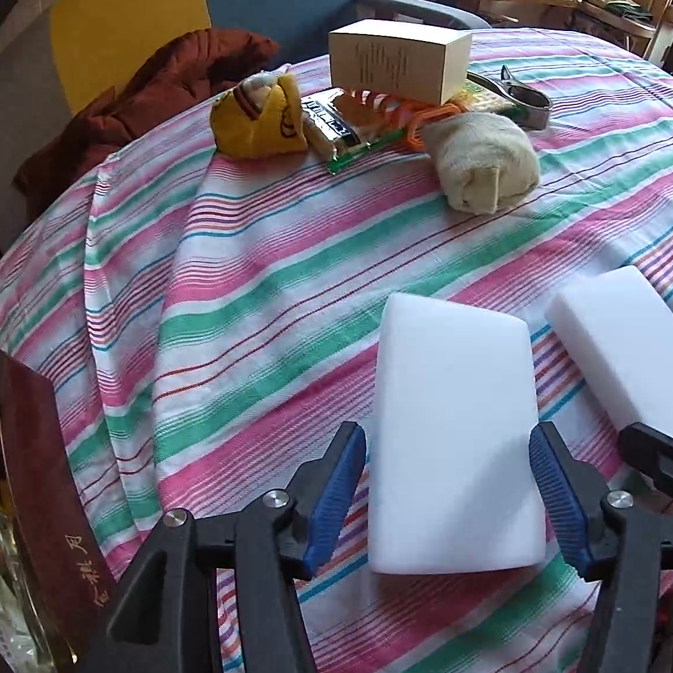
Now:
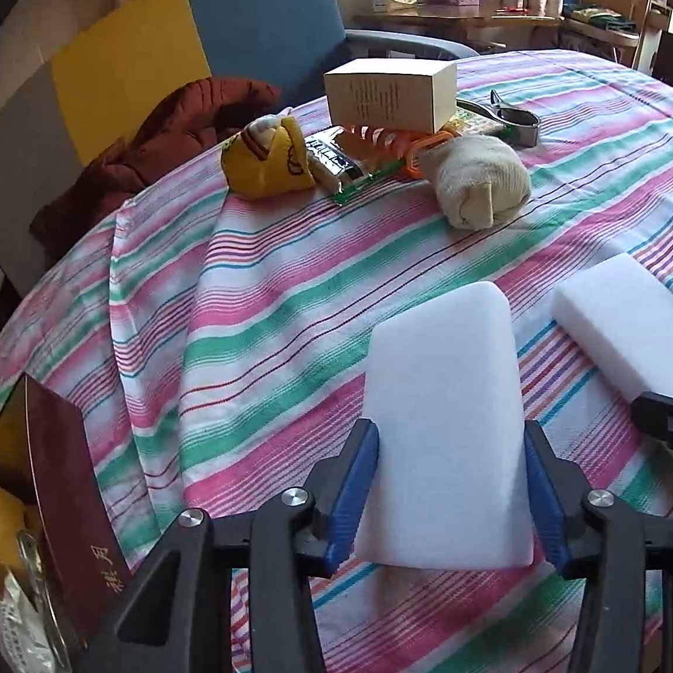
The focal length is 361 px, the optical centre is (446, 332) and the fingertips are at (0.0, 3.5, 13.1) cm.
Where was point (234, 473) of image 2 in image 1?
[208, 464]
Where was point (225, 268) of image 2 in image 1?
[206, 237]
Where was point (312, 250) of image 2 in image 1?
[299, 221]
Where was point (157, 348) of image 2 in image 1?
[132, 320]
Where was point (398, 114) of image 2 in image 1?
[404, 81]
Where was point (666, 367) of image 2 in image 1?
[660, 394]
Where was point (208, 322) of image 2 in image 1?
[186, 296]
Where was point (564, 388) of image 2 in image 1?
[555, 396]
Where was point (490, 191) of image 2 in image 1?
[497, 175]
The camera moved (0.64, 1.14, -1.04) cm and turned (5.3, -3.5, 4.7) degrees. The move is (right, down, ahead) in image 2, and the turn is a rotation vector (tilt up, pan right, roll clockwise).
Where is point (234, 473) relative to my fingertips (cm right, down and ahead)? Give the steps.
Same point in image 1: (208, 464)
Lens distortion: too large to triangulate
Depth by eye: about 12.8 cm
Right of the camera: about -9.2 cm
Down from the camera: about 6.1 cm
From the fingertips = (right, down, depth) - fingertips = (-9.2, 6.1, 12.8) - (0.0, 3.5, 13.1) = (-9.2, 2.6, -0.3) cm
Between the fingers? no
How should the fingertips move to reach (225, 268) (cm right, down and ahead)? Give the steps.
Same point in image 1: (206, 237)
Lens distortion: too large to triangulate
Depth by eye: about 18.0 cm
Right of the camera: about -12.9 cm
Down from the camera: about -3.7 cm
From the fingertips = (right, down, depth) - fingertips = (-12.9, -3.7, 18.0) - (0.0, 3.5, 13.1) = (-12.9, -7.2, 4.9) cm
Between the fingers? no
